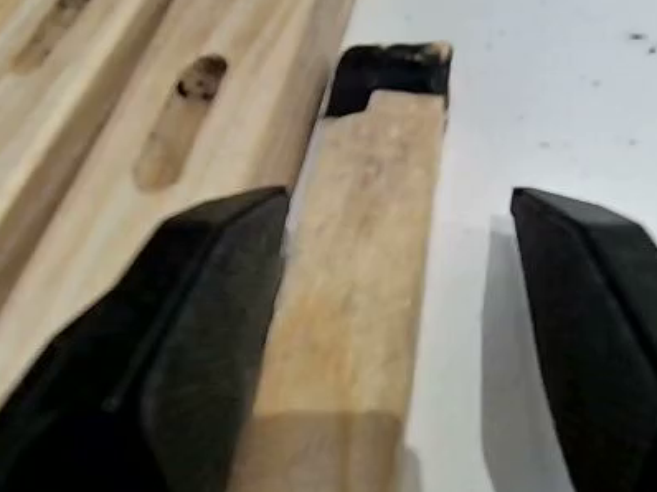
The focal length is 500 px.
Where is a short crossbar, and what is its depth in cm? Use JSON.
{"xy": [362, 258], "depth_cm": 9.4}
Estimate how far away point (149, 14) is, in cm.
12.6
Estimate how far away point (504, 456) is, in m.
0.084
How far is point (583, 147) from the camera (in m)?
0.110
